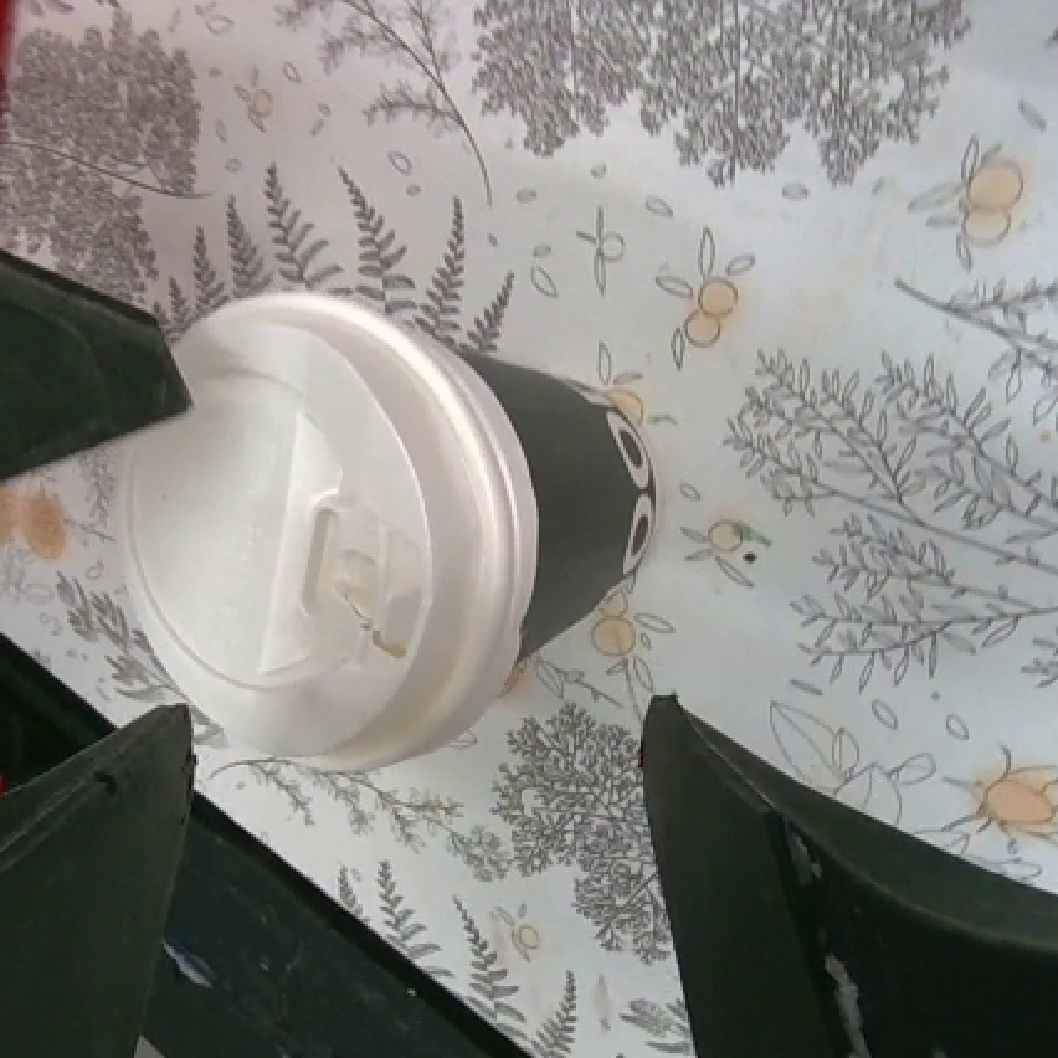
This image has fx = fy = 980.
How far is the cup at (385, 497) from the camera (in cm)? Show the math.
Physical span ≈ 7.7 cm
Edge pixels: (290, 755), (441, 347)
Apparent span = √((441 − 290)² + (755 − 347)²) = 435 px
Distance = focal length × physical span ÷ apparent span = 980 × 7.7 ÷ 435 = 17.3 cm
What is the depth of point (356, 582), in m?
0.167
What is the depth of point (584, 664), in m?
0.275
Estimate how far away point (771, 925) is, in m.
0.097
